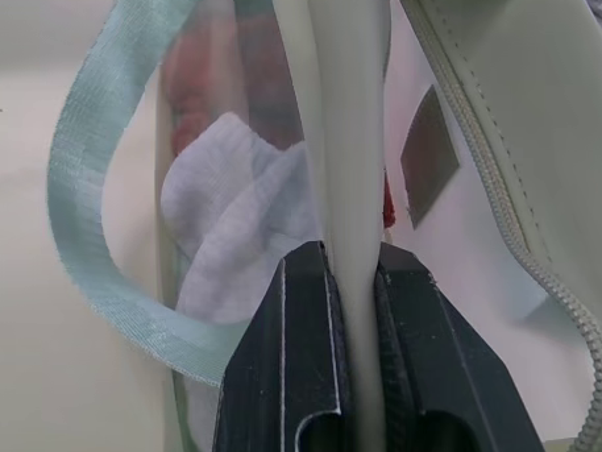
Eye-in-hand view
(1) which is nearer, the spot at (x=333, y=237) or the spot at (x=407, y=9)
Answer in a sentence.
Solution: The spot at (x=333, y=237) sits closer.
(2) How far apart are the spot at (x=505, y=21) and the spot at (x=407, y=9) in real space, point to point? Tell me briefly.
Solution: Straight line: 2.0 cm.
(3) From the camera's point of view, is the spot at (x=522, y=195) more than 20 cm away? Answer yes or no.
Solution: No
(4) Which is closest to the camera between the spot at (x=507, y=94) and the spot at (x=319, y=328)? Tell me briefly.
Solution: The spot at (x=319, y=328), by the look of it.
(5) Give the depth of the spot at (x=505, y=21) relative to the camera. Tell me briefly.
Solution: Estimated at 10.7 cm.
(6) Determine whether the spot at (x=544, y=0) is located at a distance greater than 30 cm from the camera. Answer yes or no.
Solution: No
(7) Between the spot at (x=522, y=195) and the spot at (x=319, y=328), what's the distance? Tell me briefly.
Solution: Somewhere around 5.4 cm.
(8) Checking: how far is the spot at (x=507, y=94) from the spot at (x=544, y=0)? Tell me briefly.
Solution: Close to 2.2 cm.
